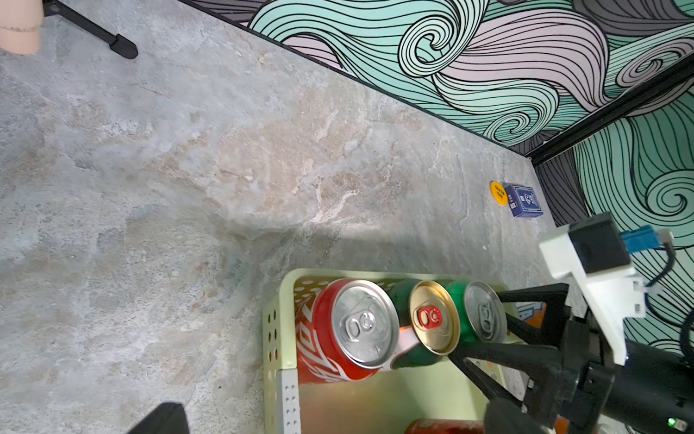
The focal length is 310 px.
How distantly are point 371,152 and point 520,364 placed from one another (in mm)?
323

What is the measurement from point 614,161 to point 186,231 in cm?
87.2

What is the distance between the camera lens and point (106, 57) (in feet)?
0.99

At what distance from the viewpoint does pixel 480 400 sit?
1.225 feet

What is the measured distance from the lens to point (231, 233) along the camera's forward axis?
0.30 metres

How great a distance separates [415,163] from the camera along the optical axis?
52.4cm

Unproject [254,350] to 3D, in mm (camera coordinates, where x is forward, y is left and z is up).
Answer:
(266, 82, -112)

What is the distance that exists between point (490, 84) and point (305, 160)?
1.467 feet

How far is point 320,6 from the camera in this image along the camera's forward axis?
457 millimetres

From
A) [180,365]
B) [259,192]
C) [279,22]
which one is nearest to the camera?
[180,365]

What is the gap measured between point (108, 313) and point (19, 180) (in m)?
0.12

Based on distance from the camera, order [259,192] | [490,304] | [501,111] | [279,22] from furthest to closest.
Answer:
[501,111]
[279,22]
[259,192]
[490,304]

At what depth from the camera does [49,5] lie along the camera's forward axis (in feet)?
0.82

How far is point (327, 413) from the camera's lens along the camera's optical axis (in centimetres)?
27.5

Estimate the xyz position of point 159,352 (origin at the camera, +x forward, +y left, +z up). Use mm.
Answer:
(228, 145, -98)

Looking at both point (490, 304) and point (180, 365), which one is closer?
point (180, 365)

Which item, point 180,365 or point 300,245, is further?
point 300,245

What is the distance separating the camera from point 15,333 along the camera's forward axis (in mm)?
190

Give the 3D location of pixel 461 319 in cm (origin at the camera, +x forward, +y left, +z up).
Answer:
(26.2, -9.7, -8.2)

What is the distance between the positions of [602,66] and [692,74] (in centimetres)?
16.5

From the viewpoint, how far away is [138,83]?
31.0 centimetres

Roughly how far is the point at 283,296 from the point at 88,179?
0.629 ft

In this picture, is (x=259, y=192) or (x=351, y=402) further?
(x=259, y=192)
